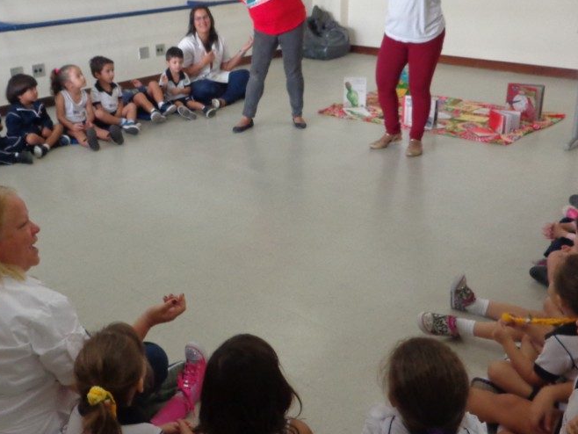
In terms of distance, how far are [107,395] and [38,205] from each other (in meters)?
2.57

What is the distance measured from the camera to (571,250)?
7.63 feet

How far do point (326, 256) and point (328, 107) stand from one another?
8.49 ft

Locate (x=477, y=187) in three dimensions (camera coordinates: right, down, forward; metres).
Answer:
(1.03, -0.16, 3.72)

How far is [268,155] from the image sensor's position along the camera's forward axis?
14.1 ft

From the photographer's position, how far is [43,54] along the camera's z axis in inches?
217

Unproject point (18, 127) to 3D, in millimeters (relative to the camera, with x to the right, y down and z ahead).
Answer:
(-1848, -606, 4377)

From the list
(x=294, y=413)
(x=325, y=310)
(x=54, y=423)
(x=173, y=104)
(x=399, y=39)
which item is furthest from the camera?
(x=173, y=104)

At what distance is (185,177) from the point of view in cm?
393

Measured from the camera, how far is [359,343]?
7.71 ft

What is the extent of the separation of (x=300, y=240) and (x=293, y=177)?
859mm

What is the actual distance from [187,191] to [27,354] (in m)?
2.24

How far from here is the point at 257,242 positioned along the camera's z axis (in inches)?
122

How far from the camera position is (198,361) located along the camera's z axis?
6.93ft

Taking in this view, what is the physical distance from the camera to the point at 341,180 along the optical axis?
3835 millimetres

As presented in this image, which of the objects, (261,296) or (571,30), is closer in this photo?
(261,296)

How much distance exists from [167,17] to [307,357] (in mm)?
4906

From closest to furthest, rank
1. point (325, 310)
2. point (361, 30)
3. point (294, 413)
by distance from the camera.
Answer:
point (294, 413)
point (325, 310)
point (361, 30)

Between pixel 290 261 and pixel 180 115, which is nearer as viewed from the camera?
pixel 290 261

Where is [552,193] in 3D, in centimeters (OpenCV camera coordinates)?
(138, -13, 360)

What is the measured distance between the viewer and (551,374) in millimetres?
1868

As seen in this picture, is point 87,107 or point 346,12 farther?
point 346,12

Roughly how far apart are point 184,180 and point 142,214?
0.52 metres
